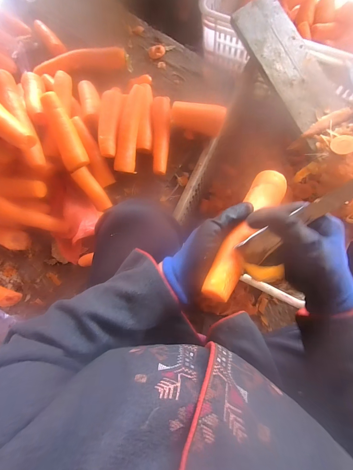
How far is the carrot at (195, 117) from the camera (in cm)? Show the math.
Opposite edges: (171, 114), (224, 121)
Actual size: about 11.4 cm
Size in the image = sqrt((224 - 171)^2 + (121 - 114)^2) = 53 px
Focal length: about 230 px
Distance = focal length * actual size / size in the image = 230 * 11.4 / 53 = 49.5 cm
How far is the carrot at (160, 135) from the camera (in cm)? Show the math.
Opposite edges: (161, 96), (161, 174)
Actual size: about 17.0 cm
Size in the image = 174 - 96 = 78 px
Distance = focal length * actual size / size in the image = 230 * 17.0 / 78 = 50.1 cm
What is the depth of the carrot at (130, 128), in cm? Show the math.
Opposite edges: (134, 85), (123, 172)
Actual size: about 18.3 cm
Size in the image = sqrt((134 - 123)^2 + (172 - 85)^2) = 88 px
Distance = focal length * actual size / size in the image = 230 * 18.3 / 88 = 47.8 cm
